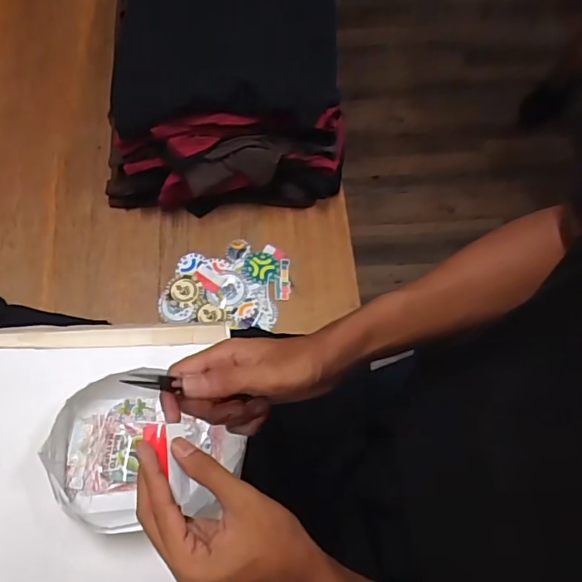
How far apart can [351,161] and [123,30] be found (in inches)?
37.85

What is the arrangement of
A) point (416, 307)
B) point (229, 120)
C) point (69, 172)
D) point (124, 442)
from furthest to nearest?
point (69, 172) → point (229, 120) → point (124, 442) → point (416, 307)

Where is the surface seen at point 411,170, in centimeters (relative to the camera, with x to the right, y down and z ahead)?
(38.7, -39.0, 191.1)

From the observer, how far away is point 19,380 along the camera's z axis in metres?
0.534

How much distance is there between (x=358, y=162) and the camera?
1.889m

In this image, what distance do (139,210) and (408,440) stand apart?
55.4 centimetres

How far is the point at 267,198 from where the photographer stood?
33.08 inches

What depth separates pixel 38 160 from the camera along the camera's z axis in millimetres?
855

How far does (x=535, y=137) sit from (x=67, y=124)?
1.673 m

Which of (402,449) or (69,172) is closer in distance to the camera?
(402,449)

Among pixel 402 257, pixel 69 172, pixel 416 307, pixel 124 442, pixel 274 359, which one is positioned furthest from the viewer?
pixel 402 257

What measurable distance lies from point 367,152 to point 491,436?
158.0 cm

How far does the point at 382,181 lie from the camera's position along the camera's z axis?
1.884 m

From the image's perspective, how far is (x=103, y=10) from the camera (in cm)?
105.4

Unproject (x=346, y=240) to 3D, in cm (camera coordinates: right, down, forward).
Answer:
(8.0, -7.4, 86.2)

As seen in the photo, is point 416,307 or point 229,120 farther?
point 229,120

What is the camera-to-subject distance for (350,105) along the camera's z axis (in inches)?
77.95

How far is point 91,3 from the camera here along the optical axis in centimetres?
104.2

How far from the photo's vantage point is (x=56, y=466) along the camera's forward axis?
1.538 feet

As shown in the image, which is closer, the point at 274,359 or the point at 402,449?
the point at 274,359

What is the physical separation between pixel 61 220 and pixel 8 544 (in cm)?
52.6

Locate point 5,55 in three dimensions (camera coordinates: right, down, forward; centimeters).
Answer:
(-51.8, -41.8, 92.3)

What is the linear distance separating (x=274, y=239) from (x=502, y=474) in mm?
518
